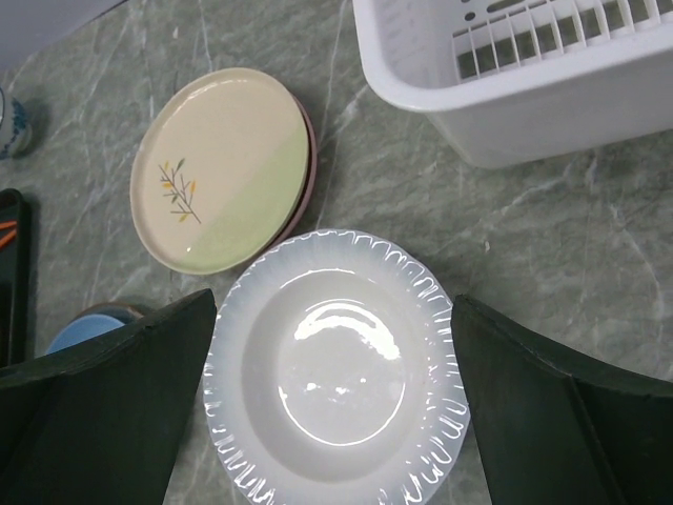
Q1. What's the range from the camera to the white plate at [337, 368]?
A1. About 33.8 centimeters.

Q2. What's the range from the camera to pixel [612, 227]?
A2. About 29.4 centimeters.

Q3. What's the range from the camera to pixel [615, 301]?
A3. About 28.6 centimeters.

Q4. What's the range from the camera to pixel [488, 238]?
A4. About 32.9 centimeters.

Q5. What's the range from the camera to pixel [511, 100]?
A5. About 17.5 centimeters.

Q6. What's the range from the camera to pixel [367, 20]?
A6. About 20.6 centimeters.

